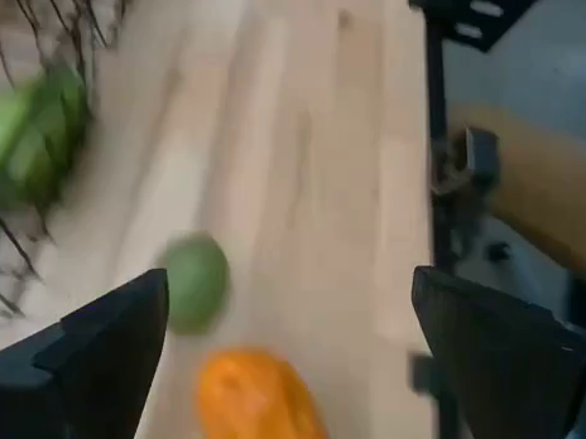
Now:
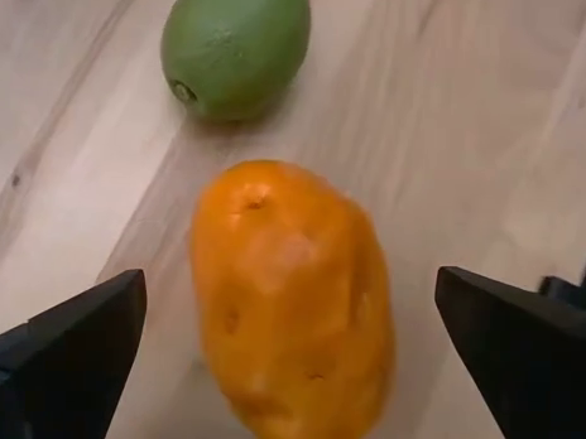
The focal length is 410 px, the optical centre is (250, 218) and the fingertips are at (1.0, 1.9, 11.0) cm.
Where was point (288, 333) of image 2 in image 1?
out of view
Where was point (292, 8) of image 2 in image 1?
[210, 262]
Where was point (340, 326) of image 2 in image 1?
[291, 436]
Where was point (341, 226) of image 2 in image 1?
[276, 379]
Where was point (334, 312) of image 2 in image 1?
[285, 429]
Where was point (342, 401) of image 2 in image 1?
out of view
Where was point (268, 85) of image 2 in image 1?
[211, 302]
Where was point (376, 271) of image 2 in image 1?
[302, 396]
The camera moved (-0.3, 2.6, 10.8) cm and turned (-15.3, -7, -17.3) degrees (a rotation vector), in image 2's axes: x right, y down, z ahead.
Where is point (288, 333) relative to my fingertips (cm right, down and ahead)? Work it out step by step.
Match in image 1: out of view, so can't triangulate
Depth: about 10.3 cm
Right of the camera = (x - centre x) * depth / focal length = (288 - 250) * 10.3 / 410 = 1.0 cm
Down from the camera = (y - centre y) * depth / focal length = (333 - 218) * 10.3 / 410 = 2.9 cm
Offset = (right, down, depth) - fingertips = (1.0, 2.9, 10.3) - (1.0, 1.9, 11.0) = (0.0, 1.0, -0.7) cm
If I closed now, would that point be between the fingertips? yes
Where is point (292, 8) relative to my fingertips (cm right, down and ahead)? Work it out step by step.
Match in image 1: (210, 262)
Lens distortion: small
Without the rotation = (210, 262) rotated by (15.3, 7, 17.3) degrees = (265, 147)
Shift in y = 147 - 8 = 139 px
Pixels from centre = 147 - 218 = -71 px
Depth = (focal length * move down - pixels from centre * move ahead) / shift = (410 * 2.6 - (-71) * 10.8) / 139 = (1066 - (-766.8)) / 139 = 1832.8 / 139 = 13.2 cm
Right of the camera = (x - centre x) * depth / focal length = (292 - 250) * 13.2 / 410 = 1.4 cm
Down from the camera = (y - centre y) * depth / focal length = (8 - 218) * 13.2 / 410 = -6.8 cm
Offset = (right, down, depth) - fingertips = (1.4, -6.8, 13.2) - (1.0, 1.9, 11.0) = (0.4, -8.7, 2.2) cm
If I closed now, would that point be between the fingertips? no
